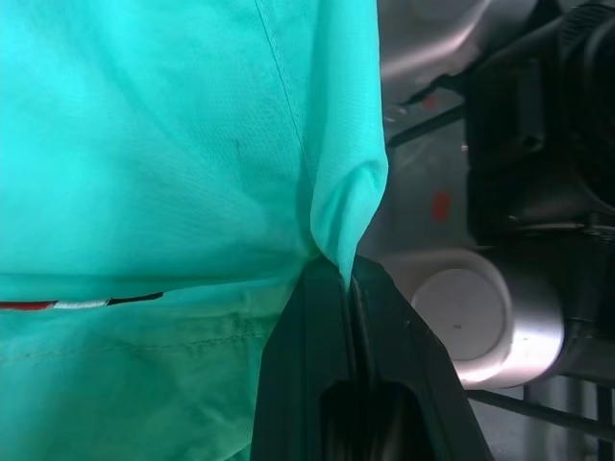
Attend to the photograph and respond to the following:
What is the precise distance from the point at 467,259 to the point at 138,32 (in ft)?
0.69

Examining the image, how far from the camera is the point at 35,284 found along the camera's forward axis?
0.09 m

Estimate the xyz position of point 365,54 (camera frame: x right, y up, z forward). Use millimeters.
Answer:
(13, 40, 84)

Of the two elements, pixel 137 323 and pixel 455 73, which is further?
pixel 455 73

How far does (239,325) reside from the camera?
0.10 m

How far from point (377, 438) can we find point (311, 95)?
7.3cm

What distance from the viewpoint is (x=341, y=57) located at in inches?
3.30

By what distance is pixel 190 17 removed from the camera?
9.3cm

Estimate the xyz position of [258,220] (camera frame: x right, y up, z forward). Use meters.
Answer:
(-0.012, 0.003, 0.096)

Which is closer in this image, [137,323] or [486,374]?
[137,323]

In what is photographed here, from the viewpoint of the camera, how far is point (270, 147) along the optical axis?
0.09 meters

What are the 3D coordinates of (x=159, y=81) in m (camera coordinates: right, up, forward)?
(-0.037, 0.038, 0.093)

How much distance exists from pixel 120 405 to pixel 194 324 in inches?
1.00

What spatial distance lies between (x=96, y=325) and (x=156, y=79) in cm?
6.2

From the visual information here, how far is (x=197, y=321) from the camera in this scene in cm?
9.3

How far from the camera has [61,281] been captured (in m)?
0.09

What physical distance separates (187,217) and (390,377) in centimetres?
6.0

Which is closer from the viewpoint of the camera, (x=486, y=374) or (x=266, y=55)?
(x=266, y=55)

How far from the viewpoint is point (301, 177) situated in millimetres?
94

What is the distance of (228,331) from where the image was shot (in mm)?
94

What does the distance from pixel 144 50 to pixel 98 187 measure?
36 millimetres
